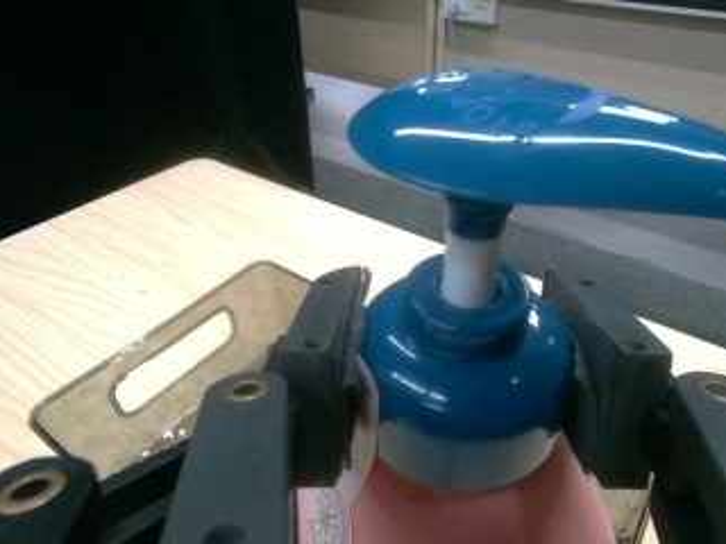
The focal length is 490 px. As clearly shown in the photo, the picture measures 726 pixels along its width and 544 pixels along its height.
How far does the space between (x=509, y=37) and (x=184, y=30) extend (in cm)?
92.2

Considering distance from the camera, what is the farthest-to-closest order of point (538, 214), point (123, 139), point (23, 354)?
point (538, 214) → point (123, 139) → point (23, 354)

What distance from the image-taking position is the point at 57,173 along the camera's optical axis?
3.715 feet

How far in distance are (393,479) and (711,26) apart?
1522 millimetres

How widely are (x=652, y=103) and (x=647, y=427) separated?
1560 mm

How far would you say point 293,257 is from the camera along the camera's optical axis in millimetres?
473

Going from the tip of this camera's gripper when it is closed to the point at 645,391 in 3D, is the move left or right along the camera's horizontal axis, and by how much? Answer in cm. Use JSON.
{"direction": "right", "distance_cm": 1.9}

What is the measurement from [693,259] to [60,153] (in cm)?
177.6

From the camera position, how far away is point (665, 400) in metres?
0.063

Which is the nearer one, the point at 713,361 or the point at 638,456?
the point at 638,456

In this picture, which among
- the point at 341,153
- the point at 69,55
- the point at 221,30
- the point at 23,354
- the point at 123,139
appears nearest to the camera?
the point at 23,354

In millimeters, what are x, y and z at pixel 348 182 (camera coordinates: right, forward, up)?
(-54, 1962, 354)

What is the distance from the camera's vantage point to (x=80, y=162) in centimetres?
116.8

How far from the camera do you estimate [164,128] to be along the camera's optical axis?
52.65 inches

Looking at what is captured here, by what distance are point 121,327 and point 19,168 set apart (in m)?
0.861

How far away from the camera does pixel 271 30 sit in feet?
4.351

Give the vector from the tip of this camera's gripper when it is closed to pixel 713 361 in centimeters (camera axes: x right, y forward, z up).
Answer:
(24.2, 23.2, -6.0)

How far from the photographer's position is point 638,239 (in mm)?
1601

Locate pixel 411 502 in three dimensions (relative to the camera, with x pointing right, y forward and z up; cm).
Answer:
(0.7, 7.1, -3.3)

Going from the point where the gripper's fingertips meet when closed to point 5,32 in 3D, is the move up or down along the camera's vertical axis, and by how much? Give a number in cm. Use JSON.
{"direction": "up", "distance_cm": 45.0}

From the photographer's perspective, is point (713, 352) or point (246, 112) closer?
point (713, 352)

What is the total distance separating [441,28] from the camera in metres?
1.562

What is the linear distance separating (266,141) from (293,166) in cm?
10.8

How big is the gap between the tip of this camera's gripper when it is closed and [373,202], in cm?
173.6

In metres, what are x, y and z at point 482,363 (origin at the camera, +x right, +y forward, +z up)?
(0.016, 0.063, -0.012)

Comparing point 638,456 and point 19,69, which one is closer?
point 638,456

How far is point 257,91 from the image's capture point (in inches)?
56.94
